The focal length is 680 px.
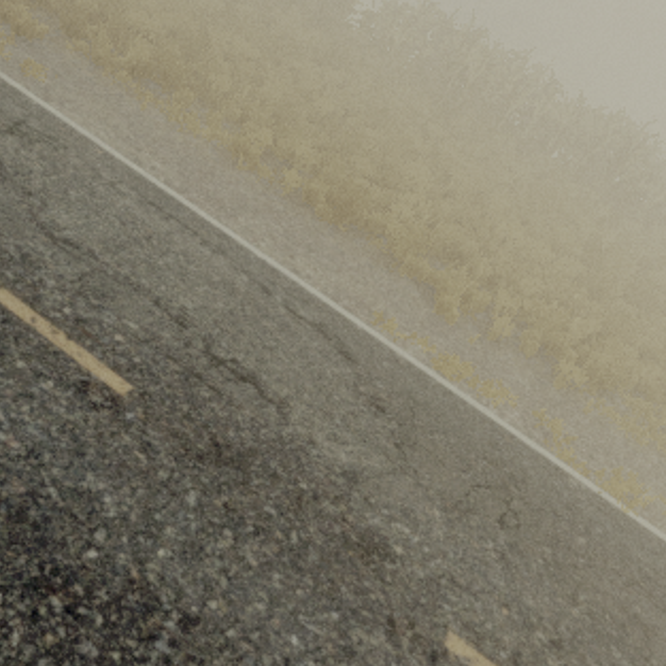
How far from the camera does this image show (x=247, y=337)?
7.53m

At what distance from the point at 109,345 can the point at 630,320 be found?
9797 millimetres

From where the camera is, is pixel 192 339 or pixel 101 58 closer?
pixel 192 339

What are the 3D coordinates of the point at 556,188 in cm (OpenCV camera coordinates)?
(514, -332, 1760)

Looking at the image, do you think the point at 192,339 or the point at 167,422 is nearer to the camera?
the point at 167,422

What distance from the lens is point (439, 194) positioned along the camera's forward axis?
1379cm

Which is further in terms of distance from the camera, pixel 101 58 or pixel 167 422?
pixel 101 58

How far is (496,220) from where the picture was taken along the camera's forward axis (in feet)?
46.8

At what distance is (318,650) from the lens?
4.96 m

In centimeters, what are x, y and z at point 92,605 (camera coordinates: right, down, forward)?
(-167, 190, 438)

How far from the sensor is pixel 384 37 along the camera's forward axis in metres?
20.8

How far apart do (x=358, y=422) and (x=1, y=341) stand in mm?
3679

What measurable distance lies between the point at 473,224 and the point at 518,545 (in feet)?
24.3

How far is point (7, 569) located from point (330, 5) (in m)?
20.3

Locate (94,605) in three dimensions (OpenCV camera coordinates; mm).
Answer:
(-1660, 1899, 4385)

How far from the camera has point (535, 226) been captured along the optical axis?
15221 millimetres

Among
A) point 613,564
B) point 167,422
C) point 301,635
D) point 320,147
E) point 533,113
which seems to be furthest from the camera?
point 533,113

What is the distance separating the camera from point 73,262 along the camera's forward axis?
7.04m

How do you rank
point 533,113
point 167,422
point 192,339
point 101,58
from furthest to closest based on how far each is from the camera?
point 533,113
point 101,58
point 192,339
point 167,422

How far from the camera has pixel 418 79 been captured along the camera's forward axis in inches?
767

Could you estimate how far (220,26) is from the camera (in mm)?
15470

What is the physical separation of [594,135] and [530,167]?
330cm

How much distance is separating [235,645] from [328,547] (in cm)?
133
